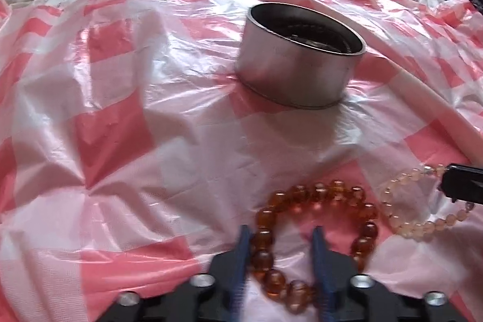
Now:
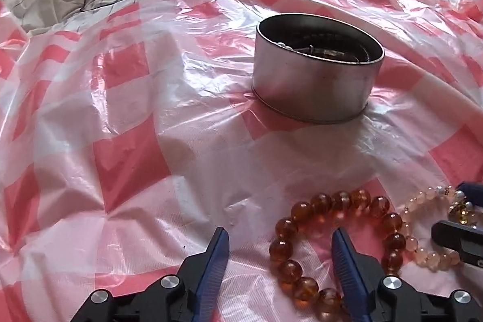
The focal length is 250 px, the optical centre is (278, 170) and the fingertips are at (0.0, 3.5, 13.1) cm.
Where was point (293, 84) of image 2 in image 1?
[278, 69]
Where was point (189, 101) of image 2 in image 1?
[175, 79]
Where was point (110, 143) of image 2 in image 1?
[92, 117]
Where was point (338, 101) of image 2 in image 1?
[319, 89]
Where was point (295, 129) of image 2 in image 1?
[277, 111]
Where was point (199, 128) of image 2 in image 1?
[185, 104]
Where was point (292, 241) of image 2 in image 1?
[273, 229]
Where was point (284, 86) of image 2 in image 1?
[269, 71]
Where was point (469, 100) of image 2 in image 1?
[441, 98]
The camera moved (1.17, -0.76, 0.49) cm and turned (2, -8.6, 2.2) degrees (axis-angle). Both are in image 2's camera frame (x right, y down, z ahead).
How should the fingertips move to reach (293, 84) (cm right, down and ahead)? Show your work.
Same point in image 1: (278, 69)
Lens distortion: small
With the camera's turn undone = (278, 69) rotated by (-2, 8.6, -2.2) degrees = (312, 77)
Parallax in x = 312 - 293 = 19 px
Pixels from centre = 312 - 278 = 34 px
Depth = (focal length × move right - pixels from centre × move ahead) / parallax = (250 × 1.17 - 34 × 0.49) / 19 = (292.5 - 16.66) / 19 = 275.84 / 19 = 14.5 cm
Right of the camera ≈ 0.9 cm
Down from the camera ≈ -5.3 cm
Offset = (right, down, depth) - fingertips = (0.9, -5.3, 14.5) - (0.0, 3.5, 13.1) = (0.9, -8.8, 1.4) cm
Would the fingertips close on that exact spot? no
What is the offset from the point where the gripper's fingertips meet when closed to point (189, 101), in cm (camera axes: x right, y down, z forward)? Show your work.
Same point in image 1: (175, 79)
Lens distortion: too large to triangulate
Depth by eye ≈ 16.3 cm
Right of the camera ≈ -6.2 cm
Down from the camera ≈ -4.8 cm
Offset = (right, down, depth) - fingertips = (-6.2, -4.8, 16.3) - (0.0, 3.5, 13.1) = (-6.2, -8.3, 3.2) cm
Would the fingertips close on that exact spot? no
